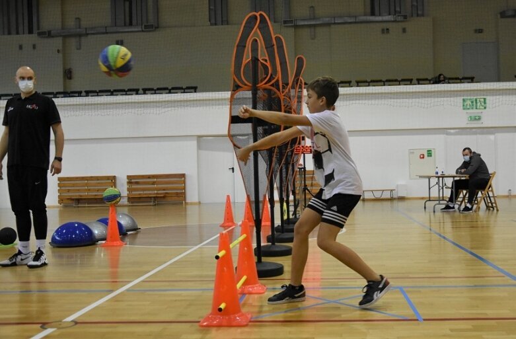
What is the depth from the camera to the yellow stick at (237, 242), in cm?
409.0
